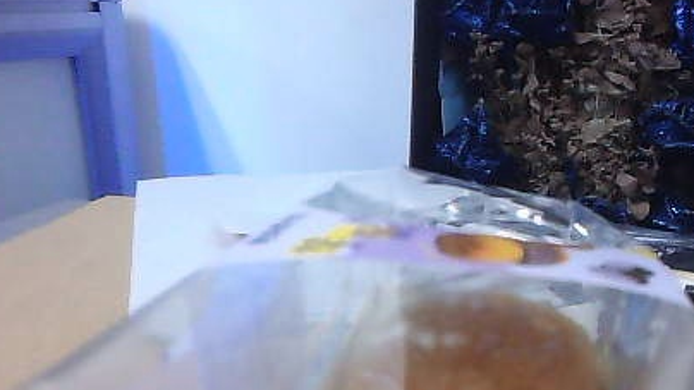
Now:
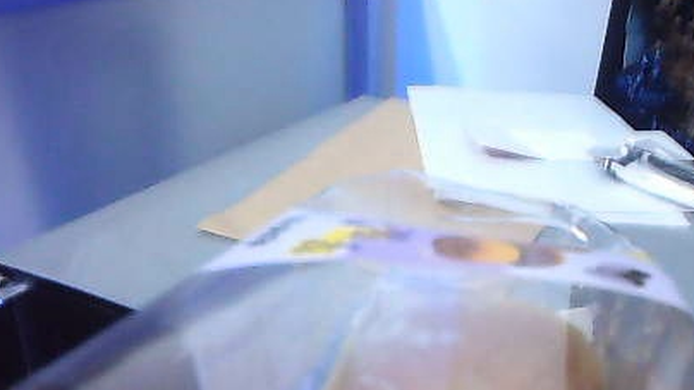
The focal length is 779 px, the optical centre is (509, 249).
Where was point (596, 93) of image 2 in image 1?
[414, 164]
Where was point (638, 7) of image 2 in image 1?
[449, 63]
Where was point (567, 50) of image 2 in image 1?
[376, 136]
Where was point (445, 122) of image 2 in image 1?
[186, 215]
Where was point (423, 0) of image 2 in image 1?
[189, 99]
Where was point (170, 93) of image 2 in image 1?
out of view
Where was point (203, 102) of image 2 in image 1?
out of view
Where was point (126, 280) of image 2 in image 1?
out of view
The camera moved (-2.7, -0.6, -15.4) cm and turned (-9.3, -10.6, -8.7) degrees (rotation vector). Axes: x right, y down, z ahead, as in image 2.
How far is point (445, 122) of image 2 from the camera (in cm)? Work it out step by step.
Same point in image 1: (186, 215)
Lens distortion: small
With the camera's turn undone = (186, 215) rotated by (9.3, 10.6, 8.7) degrees = (356, 55)
Parallax in x = 356 − 445 = -89 px
Pixels from centre = 356 − 509 = -153 px
Depth = (focal length × move right − pixels from centre × move ahead) ÷ parallax = (779 × (-2.7) − (-153) × (-15.4)) ÷ (-89) = (-2103.3 − 2356.2) ÷ (-89) = -4459.5 ÷ (-89) = 50.1 cm
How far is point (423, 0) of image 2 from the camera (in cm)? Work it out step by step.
Same point in image 1: (189, 99)
Lens distortion: small
With the camera's turn undone = (189, 99) rotated by (9.3, 10.6, 8.7) degrees = (371, -62)
Parallax in y = -62 − 0 = -62 px
Pixels from centre = -62 − 249 = -311 px
Depth = (focal length × move down − pixels from centre × move ahead) ÷ parallax = (779 × (-0.6) − (-311) × (-15.4)) ÷ (-62) = (-467.4 − 4789.4) ÷ (-62) = -5256.8 ÷ (-62) = 84.8 cm
